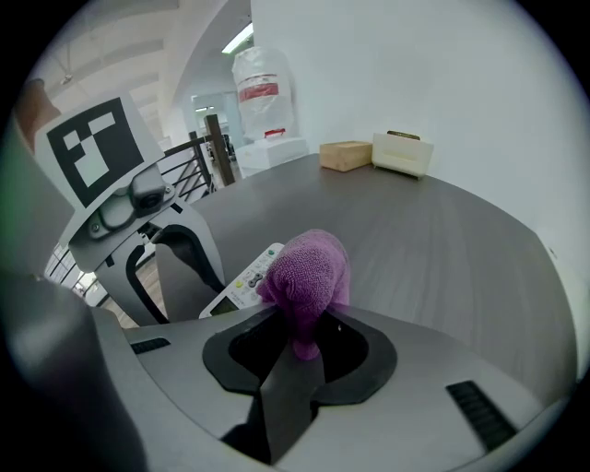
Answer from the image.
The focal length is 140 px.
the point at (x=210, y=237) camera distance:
14.0 cm
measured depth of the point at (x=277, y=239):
21.9 cm
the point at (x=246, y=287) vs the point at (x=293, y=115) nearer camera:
the point at (x=246, y=287)
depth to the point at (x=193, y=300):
14.6 cm
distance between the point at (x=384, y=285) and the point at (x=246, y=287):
15.7 cm
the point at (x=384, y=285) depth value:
14.3 cm
